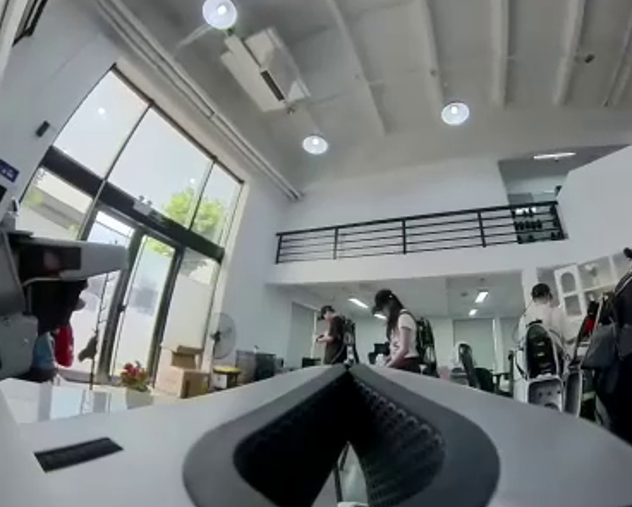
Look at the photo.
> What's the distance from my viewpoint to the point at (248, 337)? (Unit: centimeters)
Approximately 511.5 cm.
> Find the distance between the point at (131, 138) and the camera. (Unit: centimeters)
Approximately 342.7 cm.
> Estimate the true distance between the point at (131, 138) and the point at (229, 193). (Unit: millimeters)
Approximately 2248 mm.
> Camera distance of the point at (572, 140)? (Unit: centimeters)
Approximately 340.9 cm.
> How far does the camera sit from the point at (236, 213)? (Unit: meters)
Approximately 5.332 m.
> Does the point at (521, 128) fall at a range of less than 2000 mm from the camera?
No.
